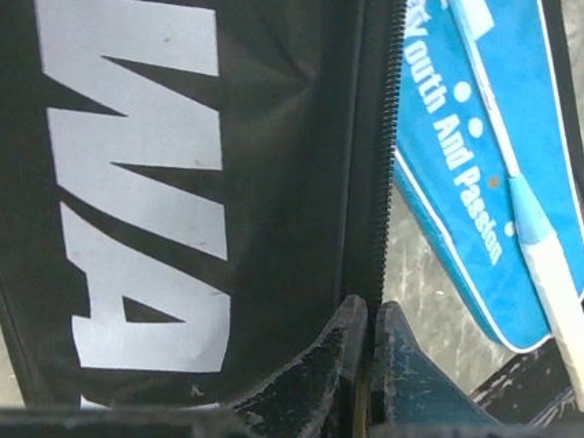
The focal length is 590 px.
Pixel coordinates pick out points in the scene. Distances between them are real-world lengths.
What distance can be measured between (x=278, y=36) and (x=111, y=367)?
0.159 m

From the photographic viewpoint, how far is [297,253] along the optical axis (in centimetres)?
22.5

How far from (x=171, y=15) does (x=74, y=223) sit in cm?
9.1

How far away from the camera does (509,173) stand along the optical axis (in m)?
0.360

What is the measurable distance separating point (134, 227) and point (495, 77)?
0.755 feet

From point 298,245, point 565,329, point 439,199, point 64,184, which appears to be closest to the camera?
point 298,245

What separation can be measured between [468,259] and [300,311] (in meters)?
0.169

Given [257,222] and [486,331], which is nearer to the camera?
[257,222]

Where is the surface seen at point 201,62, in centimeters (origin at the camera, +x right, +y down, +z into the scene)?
(-3.1, -5.5, 22.0)

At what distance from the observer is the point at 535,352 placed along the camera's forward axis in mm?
431

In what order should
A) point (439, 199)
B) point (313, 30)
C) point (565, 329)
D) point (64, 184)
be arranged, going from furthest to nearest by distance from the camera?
point (565, 329)
point (439, 199)
point (64, 184)
point (313, 30)

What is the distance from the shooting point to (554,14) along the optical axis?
372mm

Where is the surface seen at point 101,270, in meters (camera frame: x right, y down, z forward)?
(-0.075, 0.021, 0.256)

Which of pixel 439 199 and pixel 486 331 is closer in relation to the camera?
pixel 439 199

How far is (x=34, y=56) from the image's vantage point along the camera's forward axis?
0.233 metres

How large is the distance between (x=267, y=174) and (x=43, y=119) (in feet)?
0.283

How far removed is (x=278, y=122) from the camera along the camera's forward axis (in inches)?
8.59

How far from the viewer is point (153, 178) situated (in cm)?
23.9

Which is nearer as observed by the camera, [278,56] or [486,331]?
[278,56]

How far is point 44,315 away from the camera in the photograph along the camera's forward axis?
0.267 m

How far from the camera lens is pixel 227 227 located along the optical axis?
238mm

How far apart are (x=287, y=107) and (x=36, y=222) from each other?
0.372 ft

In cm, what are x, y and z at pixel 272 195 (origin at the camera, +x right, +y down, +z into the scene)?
(-0.6, -0.9, 22.6)
